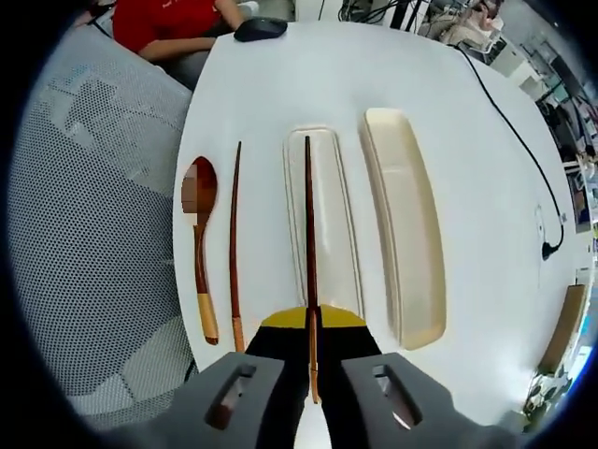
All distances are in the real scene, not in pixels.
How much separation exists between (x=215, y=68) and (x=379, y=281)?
0.37m

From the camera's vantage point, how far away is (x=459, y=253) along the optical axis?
17.2 centimetres

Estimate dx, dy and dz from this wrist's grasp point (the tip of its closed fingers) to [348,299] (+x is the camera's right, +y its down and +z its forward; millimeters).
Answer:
(24, 17, 38)

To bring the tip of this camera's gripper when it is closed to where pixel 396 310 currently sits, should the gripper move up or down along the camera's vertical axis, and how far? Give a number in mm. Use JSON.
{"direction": "down", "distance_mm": 29}

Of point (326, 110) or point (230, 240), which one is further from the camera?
point (326, 110)

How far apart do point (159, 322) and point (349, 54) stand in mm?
448

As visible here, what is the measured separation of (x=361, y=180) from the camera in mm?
186

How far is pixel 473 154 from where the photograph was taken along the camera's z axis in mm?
196

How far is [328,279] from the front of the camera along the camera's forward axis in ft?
0.55

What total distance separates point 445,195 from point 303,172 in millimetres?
160

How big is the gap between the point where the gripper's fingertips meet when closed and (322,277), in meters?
0.04

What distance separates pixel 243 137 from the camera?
196 mm

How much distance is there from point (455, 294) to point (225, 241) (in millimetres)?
251

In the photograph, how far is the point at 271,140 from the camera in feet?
0.64

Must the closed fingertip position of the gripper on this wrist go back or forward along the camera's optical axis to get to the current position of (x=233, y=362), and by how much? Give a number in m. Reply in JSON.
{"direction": "back", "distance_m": 0.072}

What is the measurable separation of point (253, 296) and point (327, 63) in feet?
1.02

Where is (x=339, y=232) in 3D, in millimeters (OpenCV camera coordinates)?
(28, 12, 177)

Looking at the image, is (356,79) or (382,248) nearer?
(382,248)

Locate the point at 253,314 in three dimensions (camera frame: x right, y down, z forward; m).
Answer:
(-0.051, 0.088, 0.163)

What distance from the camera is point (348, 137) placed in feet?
0.64

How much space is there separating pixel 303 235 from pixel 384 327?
120 mm

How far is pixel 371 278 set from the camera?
0.17m

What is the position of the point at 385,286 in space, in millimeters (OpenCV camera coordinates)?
(71, 63, 168)

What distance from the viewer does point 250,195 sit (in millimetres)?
183

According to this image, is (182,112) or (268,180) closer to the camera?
(268,180)
